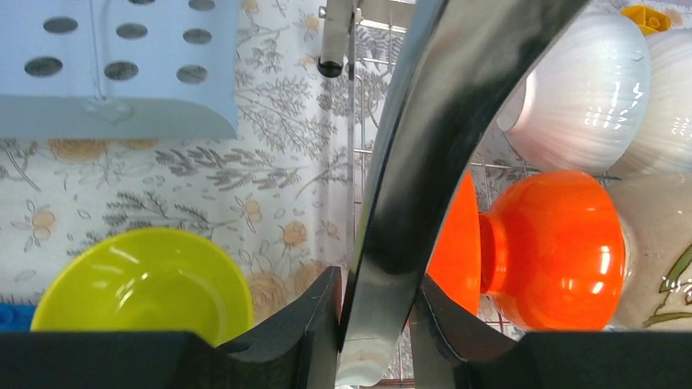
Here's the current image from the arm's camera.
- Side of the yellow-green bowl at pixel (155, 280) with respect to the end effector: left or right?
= left
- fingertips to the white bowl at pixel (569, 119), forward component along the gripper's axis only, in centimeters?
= 13.1
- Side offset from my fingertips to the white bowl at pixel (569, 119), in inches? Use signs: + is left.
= -4.8
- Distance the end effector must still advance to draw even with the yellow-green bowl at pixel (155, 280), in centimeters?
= 5.5
